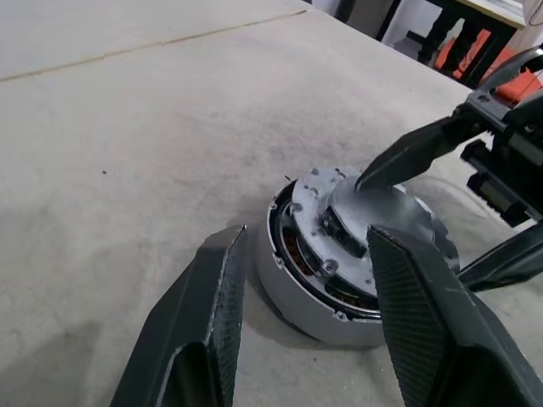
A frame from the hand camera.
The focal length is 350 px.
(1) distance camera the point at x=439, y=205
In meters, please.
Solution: Estimated at 0.260 meters.
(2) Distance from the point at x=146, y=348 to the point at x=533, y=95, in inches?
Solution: They're about 8.0 inches apart.
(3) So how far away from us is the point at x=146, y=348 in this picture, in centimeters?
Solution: It's about 6.1 centimeters away.
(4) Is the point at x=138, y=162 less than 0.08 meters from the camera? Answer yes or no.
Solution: No.
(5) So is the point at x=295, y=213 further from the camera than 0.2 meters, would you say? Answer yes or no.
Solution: No.
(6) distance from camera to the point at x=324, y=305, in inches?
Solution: The camera is 5.1 inches from the point at x=324, y=305.
